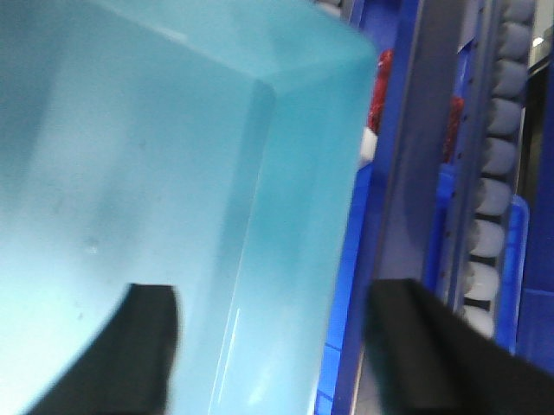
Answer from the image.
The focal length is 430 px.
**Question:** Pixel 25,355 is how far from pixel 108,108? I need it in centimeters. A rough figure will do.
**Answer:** 14 centimeters

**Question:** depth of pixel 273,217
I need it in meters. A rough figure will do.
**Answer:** 0.28 meters

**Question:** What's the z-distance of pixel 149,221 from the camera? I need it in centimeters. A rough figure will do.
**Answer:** 26 centimeters

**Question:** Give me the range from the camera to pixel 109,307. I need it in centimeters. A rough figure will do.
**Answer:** 25 centimeters

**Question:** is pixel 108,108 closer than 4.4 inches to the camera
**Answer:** No

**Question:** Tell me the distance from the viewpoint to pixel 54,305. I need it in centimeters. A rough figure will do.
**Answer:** 24 centimeters

